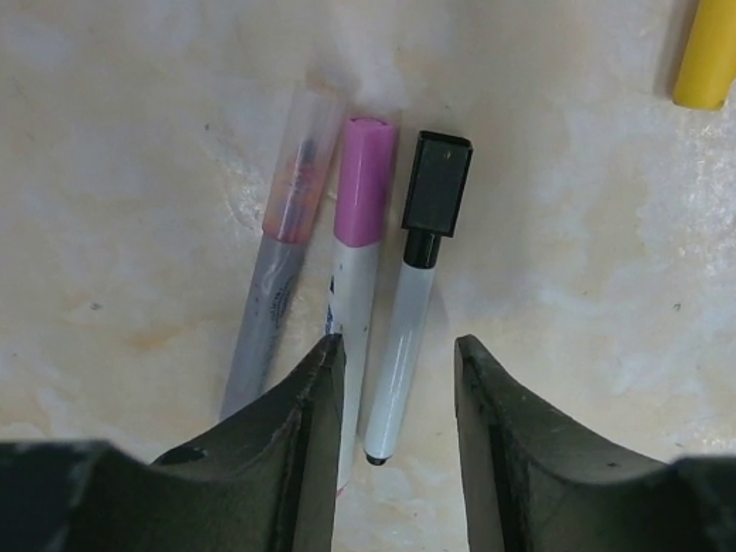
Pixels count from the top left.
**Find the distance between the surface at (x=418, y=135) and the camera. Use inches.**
Depth: 5.1 inches.

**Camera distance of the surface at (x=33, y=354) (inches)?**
Approximately 7.1 inches.

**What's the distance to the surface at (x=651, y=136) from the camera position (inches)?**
Estimated at 5.1 inches.

